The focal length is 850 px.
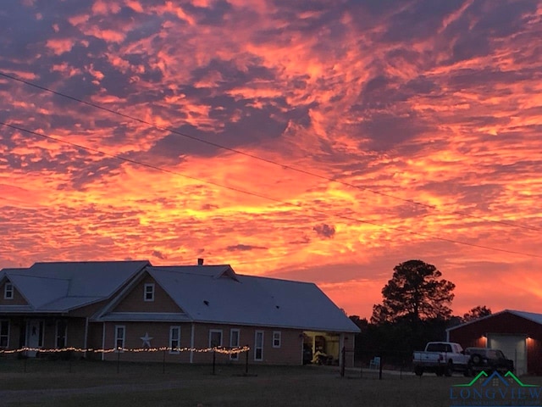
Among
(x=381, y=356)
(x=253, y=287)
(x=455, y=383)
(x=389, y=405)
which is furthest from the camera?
(x=253, y=287)

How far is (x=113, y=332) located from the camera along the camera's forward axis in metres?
56.4

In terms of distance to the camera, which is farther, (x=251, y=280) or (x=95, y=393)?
(x=251, y=280)

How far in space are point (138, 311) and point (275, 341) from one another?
406 inches

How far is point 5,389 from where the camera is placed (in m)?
31.0

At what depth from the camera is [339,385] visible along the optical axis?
3438 cm

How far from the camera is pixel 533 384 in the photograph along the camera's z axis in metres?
38.7

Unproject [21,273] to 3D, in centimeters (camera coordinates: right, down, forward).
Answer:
(-1945, 545, 6638)

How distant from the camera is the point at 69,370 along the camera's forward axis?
44469mm

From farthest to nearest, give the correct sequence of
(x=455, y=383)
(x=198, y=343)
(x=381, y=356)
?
(x=198, y=343) → (x=381, y=356) → (x=455, y=383)

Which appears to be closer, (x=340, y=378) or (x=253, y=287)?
(x=340, y=378)

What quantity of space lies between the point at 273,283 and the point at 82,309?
1650 cm

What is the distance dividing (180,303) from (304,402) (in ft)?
95.3

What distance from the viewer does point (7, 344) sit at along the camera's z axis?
198 ft

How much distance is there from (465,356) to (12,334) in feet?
103

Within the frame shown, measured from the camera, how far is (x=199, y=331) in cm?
5394

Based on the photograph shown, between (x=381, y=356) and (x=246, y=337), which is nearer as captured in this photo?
(x=381, y=356)

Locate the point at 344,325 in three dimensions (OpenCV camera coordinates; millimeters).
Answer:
(5765, 9564, 67000)

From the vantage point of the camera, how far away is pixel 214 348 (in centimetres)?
5075

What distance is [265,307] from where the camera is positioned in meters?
61.7

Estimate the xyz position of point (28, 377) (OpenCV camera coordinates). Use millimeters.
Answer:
(-10866, 7794, 38125)

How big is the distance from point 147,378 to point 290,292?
30.7 metres

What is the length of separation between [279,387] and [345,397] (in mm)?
4855
